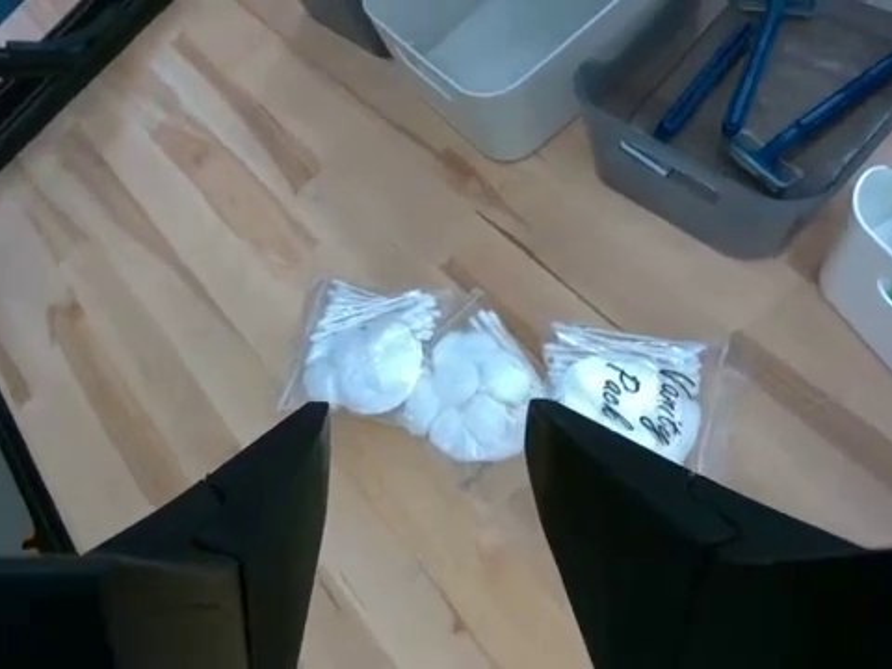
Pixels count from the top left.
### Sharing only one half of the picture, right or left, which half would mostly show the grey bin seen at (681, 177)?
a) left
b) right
b

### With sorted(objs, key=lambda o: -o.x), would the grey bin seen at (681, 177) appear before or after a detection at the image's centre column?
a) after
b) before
b

